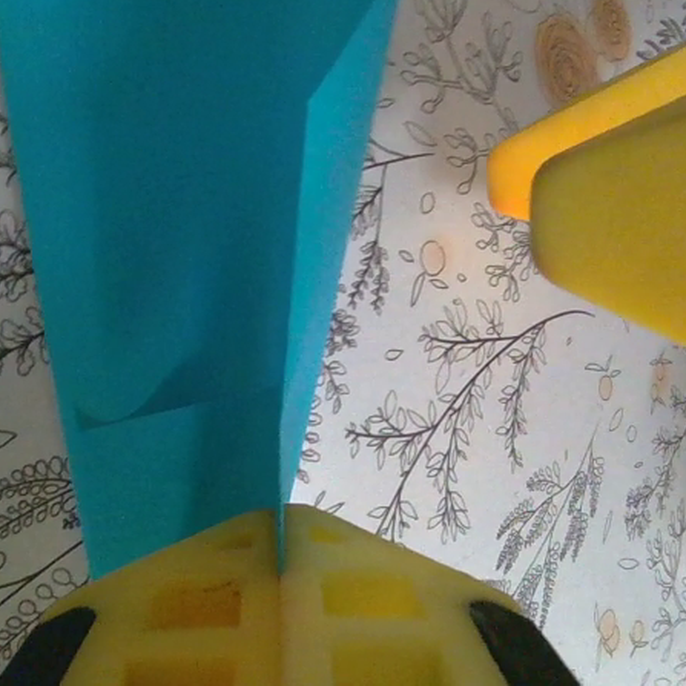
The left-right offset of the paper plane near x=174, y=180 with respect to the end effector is 2 cm to the left.
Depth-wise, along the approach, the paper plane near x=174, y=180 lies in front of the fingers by 4 cm.
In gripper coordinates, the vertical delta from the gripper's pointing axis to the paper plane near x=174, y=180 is 5 cm up.
